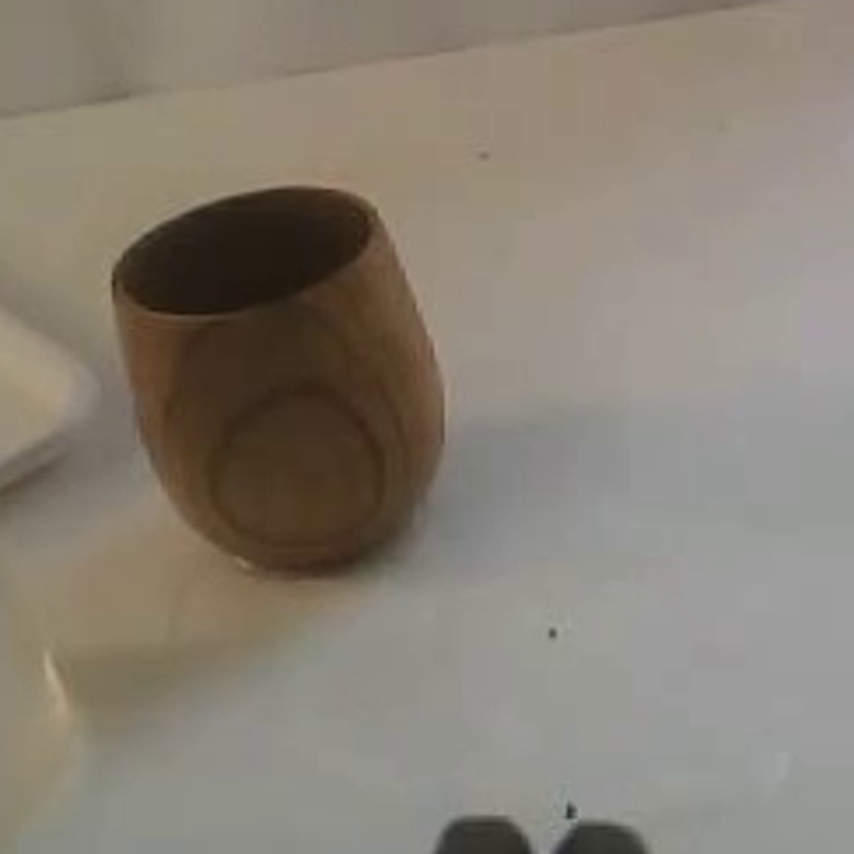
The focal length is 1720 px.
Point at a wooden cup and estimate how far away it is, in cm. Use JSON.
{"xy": [267, 316], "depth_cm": 41.4}
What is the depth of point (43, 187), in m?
0.754
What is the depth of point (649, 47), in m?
0.756
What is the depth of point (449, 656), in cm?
42.9
